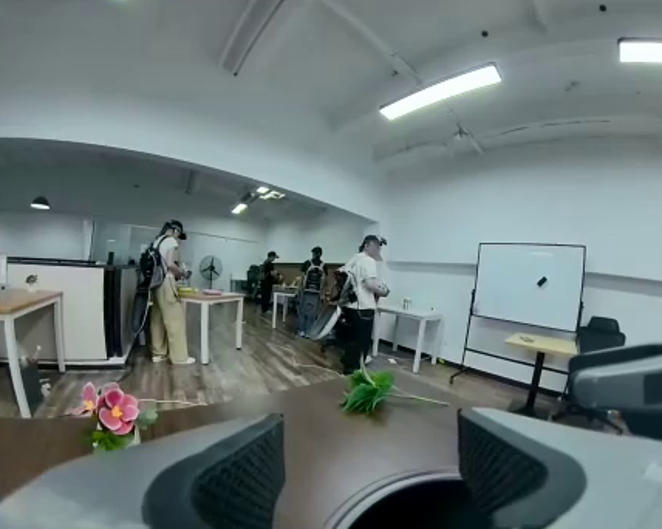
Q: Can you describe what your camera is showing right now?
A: A wide-angle view past the gripper's dark, textured fingers shows a brown tabletop with pink flowers and a green leafy sprig, and behind it a white-walled room where several people wearing headgear stand at tables.
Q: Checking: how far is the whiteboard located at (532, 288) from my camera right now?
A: 6.1 feet
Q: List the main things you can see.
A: Pink flowers, green sprig, tables, people, whiteboard, fan, office chair, ceiling lights.
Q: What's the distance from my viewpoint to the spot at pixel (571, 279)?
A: 5.1 feet
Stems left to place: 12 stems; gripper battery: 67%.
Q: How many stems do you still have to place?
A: I still have 12 stems to place.
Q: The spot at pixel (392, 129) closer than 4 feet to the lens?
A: nope
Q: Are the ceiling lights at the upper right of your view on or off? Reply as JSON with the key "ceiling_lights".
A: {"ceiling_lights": "on"}
